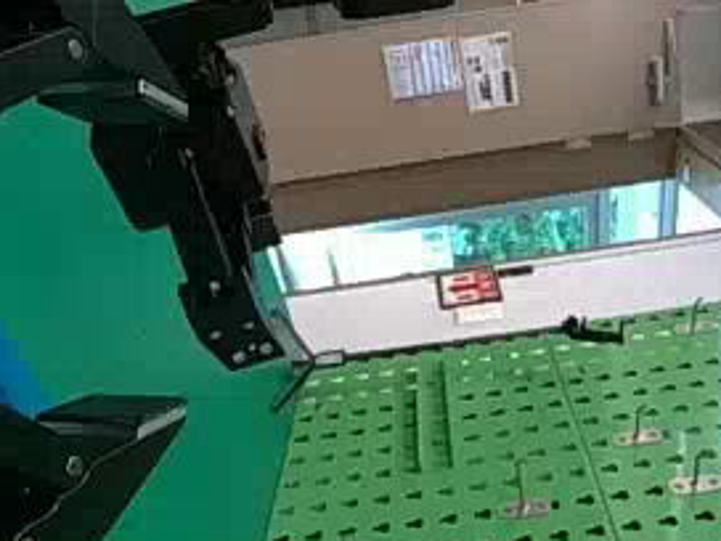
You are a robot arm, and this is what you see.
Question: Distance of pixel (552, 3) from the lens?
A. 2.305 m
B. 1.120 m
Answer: A

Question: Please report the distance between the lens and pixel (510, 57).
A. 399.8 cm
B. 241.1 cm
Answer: B

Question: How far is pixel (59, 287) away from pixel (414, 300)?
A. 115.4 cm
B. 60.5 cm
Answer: A

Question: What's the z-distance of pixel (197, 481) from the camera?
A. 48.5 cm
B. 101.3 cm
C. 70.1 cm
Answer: C

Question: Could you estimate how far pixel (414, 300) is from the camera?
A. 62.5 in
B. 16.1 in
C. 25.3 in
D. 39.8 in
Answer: A

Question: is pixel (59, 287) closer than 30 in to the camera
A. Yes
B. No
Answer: A

